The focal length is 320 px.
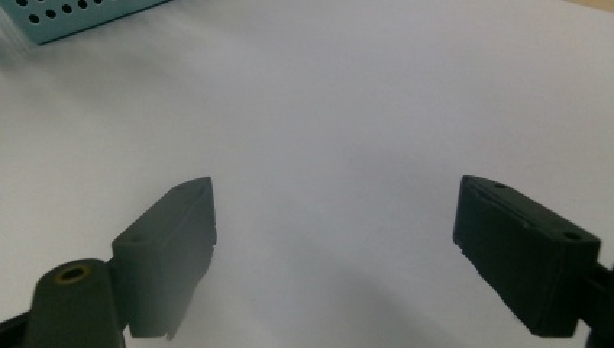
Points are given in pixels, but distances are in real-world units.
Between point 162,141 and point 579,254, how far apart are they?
0.717ft

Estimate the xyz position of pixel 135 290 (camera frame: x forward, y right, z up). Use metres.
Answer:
(0.065, -0.035, -0.024)

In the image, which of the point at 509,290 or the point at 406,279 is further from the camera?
the point at 406,279

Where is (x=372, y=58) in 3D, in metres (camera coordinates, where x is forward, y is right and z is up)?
(0.262, 0.055, 0.096)

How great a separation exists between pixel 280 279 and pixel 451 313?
0.250 ft

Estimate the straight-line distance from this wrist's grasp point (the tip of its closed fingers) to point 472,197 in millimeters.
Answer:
45

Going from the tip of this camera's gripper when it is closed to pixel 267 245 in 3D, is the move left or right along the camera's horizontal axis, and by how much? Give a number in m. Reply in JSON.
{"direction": "left", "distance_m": 0.029}

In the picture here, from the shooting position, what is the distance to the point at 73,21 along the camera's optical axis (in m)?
0.317

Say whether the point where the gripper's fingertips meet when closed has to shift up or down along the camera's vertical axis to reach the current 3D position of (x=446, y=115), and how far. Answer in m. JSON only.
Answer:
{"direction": "up", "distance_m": 0.046}

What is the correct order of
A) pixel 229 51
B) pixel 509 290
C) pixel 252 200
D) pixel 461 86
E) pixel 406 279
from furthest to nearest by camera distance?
pixel 229 51 > pixel 461 86 > pixel 252 200 > pixel 406 279 > pixel 509 290

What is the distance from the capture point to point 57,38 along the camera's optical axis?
0.318 m

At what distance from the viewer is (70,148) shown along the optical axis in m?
0.215

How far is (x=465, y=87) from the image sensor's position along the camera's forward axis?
0.230 meters

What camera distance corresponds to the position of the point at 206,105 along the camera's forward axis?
0.237 m

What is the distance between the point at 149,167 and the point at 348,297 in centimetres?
14.5

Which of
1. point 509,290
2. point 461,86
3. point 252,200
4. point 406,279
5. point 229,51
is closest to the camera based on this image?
point 509,290

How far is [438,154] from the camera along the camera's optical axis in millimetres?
191

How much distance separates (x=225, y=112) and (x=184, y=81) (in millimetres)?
59

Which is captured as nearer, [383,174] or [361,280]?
[361,280]

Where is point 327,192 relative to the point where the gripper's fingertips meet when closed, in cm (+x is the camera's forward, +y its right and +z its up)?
(6.6, 0.3, -0.4)

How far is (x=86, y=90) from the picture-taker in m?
0.259

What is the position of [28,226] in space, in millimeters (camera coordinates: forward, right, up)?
(177, -158, -30)

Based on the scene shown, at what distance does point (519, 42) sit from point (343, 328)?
0.273 meters

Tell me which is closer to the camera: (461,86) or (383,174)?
(383,174)

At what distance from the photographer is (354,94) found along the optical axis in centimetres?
23.3

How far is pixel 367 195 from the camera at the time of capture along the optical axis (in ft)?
0.575

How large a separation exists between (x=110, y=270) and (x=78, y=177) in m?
0.171
